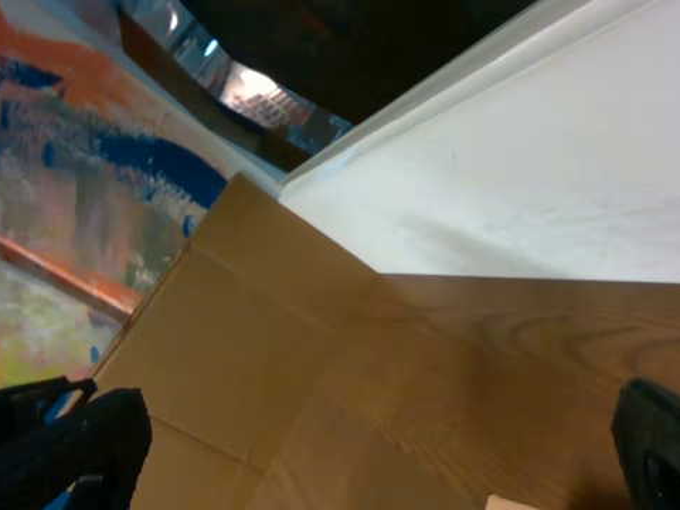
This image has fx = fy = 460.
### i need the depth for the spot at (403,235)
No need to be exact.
Around 94 centimetres.

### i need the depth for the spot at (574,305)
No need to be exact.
Around 66 centimetres.

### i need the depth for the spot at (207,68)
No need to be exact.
Around 105 centimetres.

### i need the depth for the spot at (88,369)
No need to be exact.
Around 108 centimetres.

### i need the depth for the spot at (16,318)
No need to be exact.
Around 103 centimetres.

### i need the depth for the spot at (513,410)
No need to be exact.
Around 64 centimetres.

